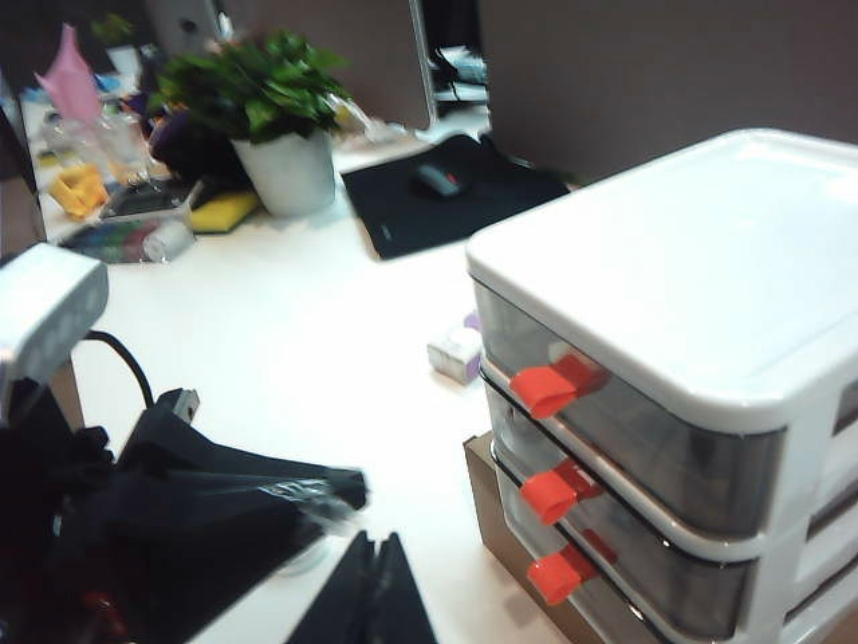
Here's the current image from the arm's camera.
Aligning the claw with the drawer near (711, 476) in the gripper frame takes 82 mm to the right and 41 mm down.
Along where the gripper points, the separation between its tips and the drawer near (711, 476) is 59 mm.
